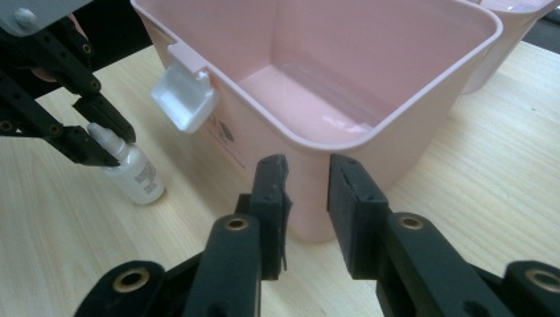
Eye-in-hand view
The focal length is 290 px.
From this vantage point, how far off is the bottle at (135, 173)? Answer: 21.8cm
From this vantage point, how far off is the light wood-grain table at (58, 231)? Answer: 24.3cm
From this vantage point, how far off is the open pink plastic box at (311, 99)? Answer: 31.7cm
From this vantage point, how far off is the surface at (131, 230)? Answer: 23.9cm
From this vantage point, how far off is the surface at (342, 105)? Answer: 30.6cm
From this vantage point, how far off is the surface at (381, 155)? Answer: 14.3cm
